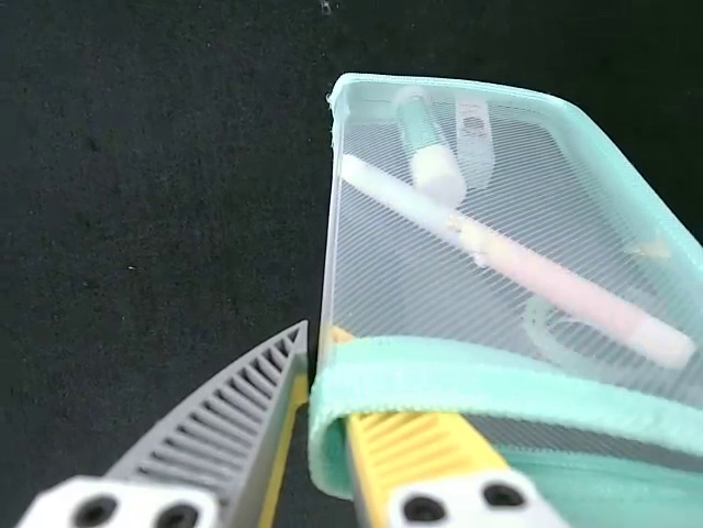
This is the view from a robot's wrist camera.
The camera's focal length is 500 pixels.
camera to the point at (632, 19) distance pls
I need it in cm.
It's roughly 26.4 cm from the lens.

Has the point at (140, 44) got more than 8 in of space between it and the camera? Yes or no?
Yes

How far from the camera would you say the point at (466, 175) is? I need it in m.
Its depth is about 0.218 m.

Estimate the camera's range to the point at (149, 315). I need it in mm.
268 mm or so.

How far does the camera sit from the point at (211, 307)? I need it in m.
About 0.267 m.

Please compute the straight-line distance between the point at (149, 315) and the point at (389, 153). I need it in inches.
Just about 6.0 in.

